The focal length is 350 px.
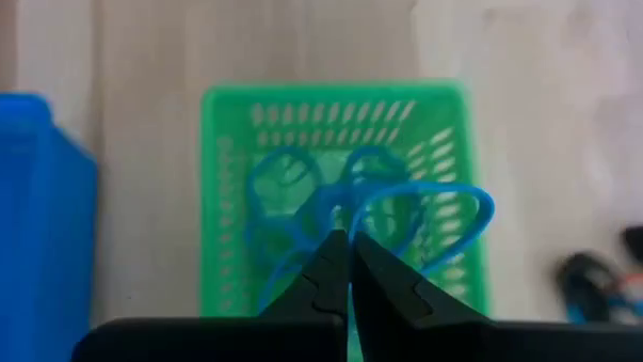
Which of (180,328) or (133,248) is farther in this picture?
(133,248)

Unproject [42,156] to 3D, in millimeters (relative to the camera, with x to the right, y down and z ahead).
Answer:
(-109, -10, 134)

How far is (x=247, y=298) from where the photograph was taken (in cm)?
18.0

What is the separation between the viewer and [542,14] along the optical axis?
0.735 ft

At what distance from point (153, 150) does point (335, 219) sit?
0.357 ft

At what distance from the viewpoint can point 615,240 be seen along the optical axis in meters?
0.202

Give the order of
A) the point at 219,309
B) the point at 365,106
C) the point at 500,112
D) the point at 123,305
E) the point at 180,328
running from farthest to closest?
1. the point at 500,112
2. the point at 123,305
3. the point at 365,106
4. the point at 219,309
5. the point at 180,328

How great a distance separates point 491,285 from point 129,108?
0.746 feet

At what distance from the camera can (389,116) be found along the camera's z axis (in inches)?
6.59

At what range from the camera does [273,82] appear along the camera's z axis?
20.4 centimetres

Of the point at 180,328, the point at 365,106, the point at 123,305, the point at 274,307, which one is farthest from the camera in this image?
the point at 123,305

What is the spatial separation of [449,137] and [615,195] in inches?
5.29

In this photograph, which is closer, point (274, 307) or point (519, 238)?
point (274, 307)

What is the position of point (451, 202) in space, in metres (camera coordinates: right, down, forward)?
(0.058, 0.010, 0.155)

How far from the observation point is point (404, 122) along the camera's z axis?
172mm

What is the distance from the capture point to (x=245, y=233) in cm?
18.1

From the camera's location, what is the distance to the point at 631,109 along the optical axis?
21.7 centimetres

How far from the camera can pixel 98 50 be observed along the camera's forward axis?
200mm

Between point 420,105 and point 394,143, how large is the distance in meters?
0.038

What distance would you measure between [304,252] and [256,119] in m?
0.070

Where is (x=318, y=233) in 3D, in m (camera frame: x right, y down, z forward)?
(-0.002, 0.028, 0.186)

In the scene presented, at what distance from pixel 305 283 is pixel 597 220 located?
0.215 m

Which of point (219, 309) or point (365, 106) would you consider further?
point (365, 106)
